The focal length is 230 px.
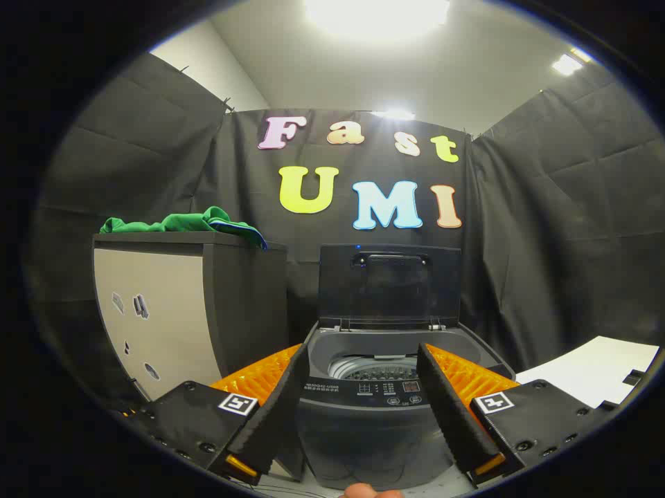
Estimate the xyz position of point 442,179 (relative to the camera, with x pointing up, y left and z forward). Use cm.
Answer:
(48.5, -63.3, 117.3)

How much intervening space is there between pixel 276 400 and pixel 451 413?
0.250ft

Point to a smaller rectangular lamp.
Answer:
(566, 63)

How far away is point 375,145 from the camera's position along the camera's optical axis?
1.213 meters

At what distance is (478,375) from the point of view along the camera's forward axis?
79mm

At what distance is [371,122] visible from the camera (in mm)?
1264

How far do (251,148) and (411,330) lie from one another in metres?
1.295

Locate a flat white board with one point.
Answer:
(593, 373)

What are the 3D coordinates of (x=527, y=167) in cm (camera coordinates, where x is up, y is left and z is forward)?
(52.0, -99.2, 78.2)

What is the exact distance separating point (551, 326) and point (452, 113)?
8.825ft

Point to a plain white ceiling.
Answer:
[458,76]

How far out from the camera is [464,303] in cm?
107.0

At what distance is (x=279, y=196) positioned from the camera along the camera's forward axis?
1.128 meters

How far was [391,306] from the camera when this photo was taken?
519mm

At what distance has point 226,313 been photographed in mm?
278

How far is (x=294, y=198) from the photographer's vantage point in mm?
1130

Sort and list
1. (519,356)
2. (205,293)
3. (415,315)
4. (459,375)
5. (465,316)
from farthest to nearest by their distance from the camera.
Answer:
(465,316), (519,356), (415,315), (205,293), (459,375)

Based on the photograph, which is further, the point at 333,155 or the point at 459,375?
the point at 333,155

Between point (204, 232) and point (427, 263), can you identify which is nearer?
point (204, 232)

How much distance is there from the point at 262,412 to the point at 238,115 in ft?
5.506
